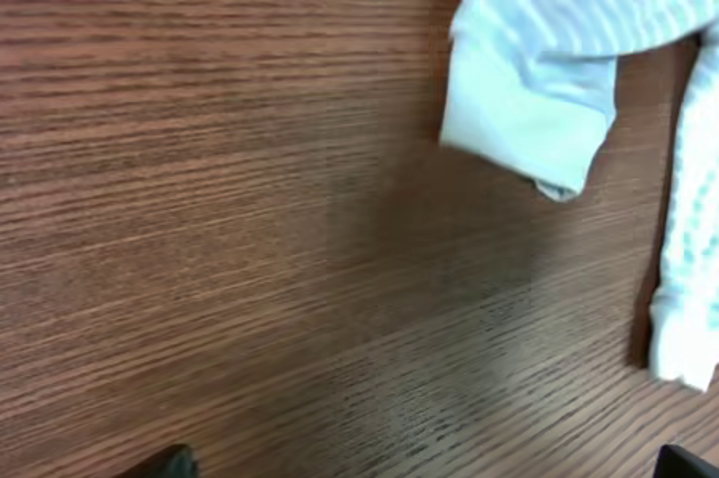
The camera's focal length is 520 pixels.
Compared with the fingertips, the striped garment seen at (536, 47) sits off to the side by 40 millimeters right.
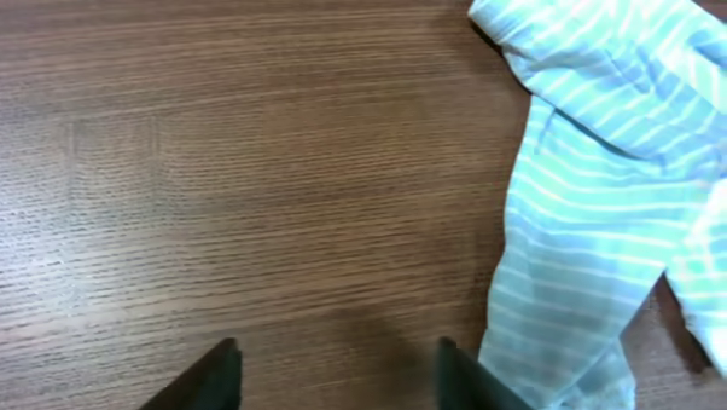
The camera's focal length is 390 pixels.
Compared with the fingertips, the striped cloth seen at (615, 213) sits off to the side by 145 millimeters right.
